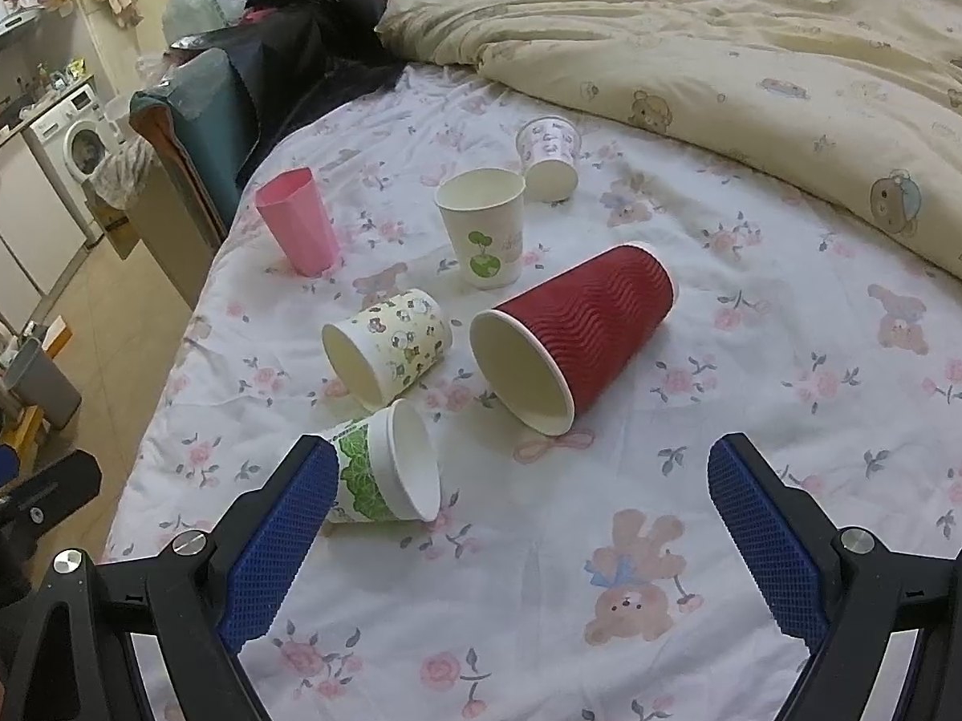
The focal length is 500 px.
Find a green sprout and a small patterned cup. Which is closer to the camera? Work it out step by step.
Green sprout: pixel (485, 226), depth ≈ 35.6 cm
Small patterned cup: pixel (550, 155), depth ≈ 45.2 cm
Comparison: 35.6 < 45.2
Closer to the camera: green sprout
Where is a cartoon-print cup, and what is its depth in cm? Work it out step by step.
Pixel: (389, 344)
Edges: (370, 306), (411, 387)
Size in the image = √((411 − 370)² + (387 − 306)²) = 91 px
Actual size ≈ 5.8 cm
Distance = focal length × actual size / size in the image = 500 × 5.8 / 91 = 31.9 cm
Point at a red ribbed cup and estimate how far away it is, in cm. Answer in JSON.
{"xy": [578, 324], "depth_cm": 27.0}
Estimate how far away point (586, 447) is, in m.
0.287
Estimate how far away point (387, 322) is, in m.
0.307
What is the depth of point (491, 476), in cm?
28.3
